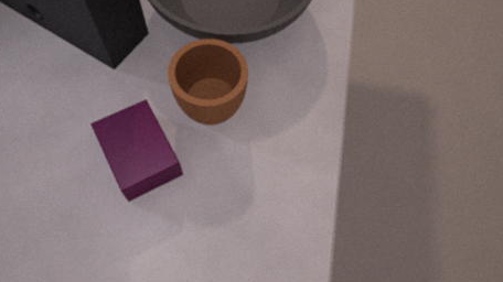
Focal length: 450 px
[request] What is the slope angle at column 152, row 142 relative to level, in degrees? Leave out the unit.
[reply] 0
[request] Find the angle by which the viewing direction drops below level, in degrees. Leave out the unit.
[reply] 66
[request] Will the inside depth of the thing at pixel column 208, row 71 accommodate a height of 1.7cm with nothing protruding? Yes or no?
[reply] Yes
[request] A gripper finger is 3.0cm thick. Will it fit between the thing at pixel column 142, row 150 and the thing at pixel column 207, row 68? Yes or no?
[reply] No
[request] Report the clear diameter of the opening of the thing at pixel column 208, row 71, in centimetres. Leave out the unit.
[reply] 4.2
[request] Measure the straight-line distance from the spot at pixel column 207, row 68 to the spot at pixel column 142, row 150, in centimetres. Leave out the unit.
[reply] 7.7
